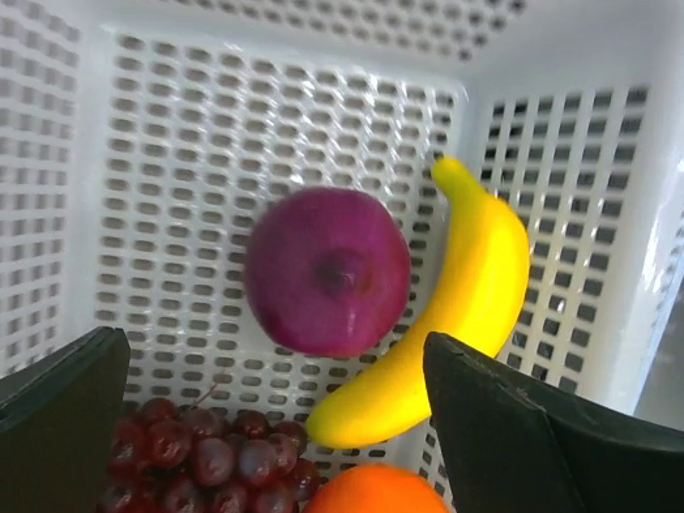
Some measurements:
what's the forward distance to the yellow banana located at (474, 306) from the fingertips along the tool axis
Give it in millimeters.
44 mm
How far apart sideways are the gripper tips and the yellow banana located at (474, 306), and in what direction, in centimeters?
right by 8.2 cm
